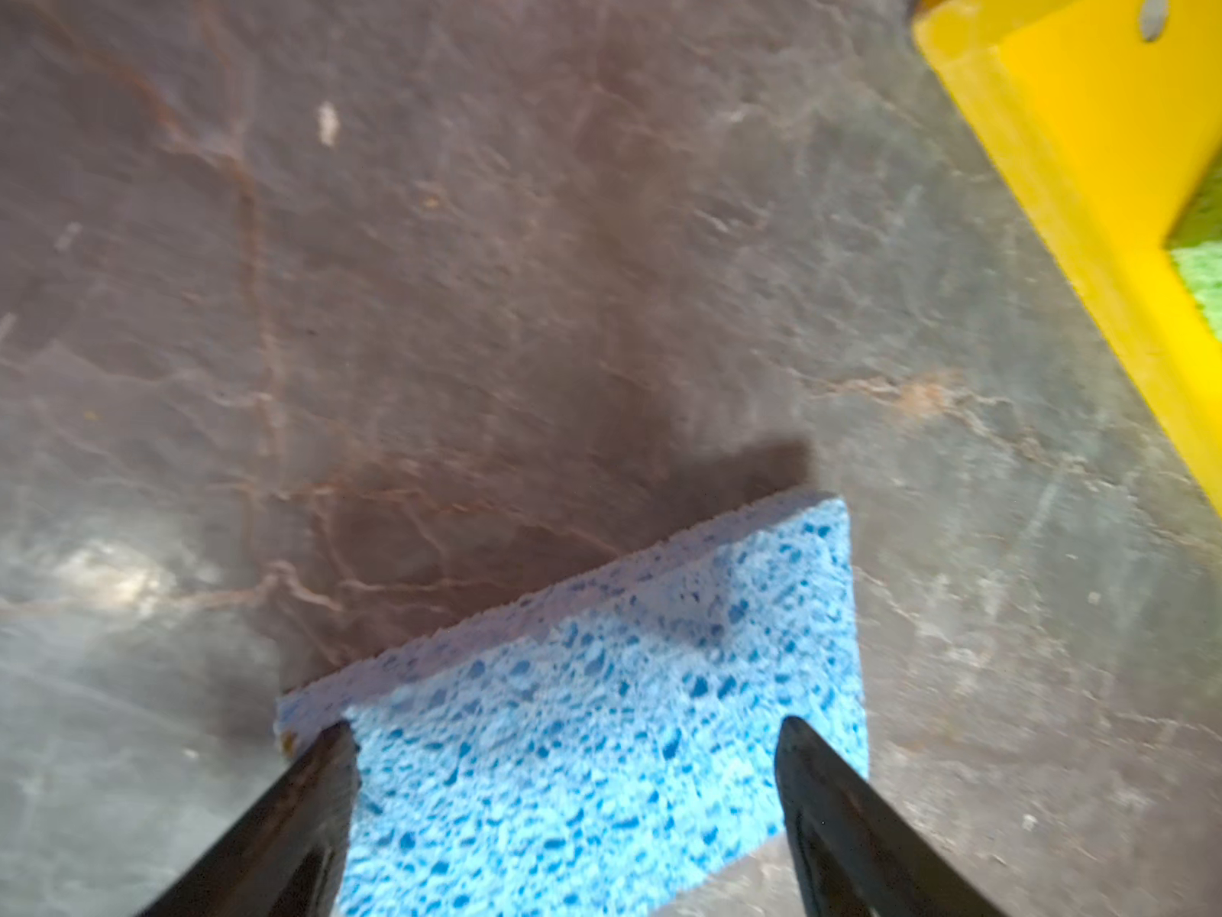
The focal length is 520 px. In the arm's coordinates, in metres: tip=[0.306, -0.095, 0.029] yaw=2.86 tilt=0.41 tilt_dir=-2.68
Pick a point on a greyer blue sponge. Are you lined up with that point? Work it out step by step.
Greyer blue sponge: at (569, 730)
Going straight down, the gripper lands at: (554, 734)
Error right in the image ≈ 0.003 m
Error up in the image ≈ 0.000 m
Image right, in the arm's axes = (cos(yaw), sin(yaw)) = (cos(2.86), sin(2.86)) = (-0.961, 0.278)
Image up, in the arm's axes = (-sin(yaw), cos(yaw)) = (-0.278, -0.961)
Move = error right × image right + error up × image up = 0.003 × (-0.961, 0.278) + 0.000 × (-0.278, -0.961) = (-0.003, 0.001) m
Target = tip + move = (0.306, -0.095) + (-0.003, 0.001) = (0.303, -0.094) m
Distance to move = √((-0.003)² + 0.001²) = 0.003 m
Lined up (within 0.02 m)? 0.003 < 0.02, so yes
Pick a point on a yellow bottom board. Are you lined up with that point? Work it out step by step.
Yellow bottom board: at (1099, 112)
Going straight down, the gripper lands at: (554, 734)
Error right in the image ≈ 0.128 m
Error up in the image ≈ 0.116 m
Image right, in the arm's axes = (cos(yaw), sin(yaw)) = (cos(2.86), sin(2.86)) = (-0.961, 0.278)
Image up, in the arm's axes = (-sin(yaw), cos(yaw)) = (-0.278, -0.961)
Move = error right × image right + error up × image up = 0.128 × (-0.961, 0.278) + 0.116 × (-0.278, -0.961) = (-0.155, -0.076) m
Target = tip + move = (0.306, -0.095) + (-0.155, -0.076) = (0.151, -0.171) m
Distance to move = √((-0.155)² + (-0.076)²) = 0.173 m
Lined up (within 0.02 m)? 0.173 ≥ 0.02, so no
